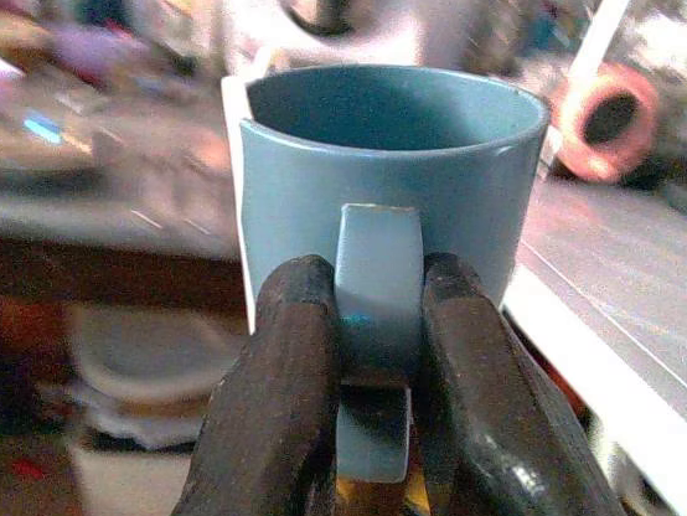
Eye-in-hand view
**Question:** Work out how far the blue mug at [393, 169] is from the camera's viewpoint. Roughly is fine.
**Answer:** 4in

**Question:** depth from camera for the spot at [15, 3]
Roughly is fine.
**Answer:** 33in

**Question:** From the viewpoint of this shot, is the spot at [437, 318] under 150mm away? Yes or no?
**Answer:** yes

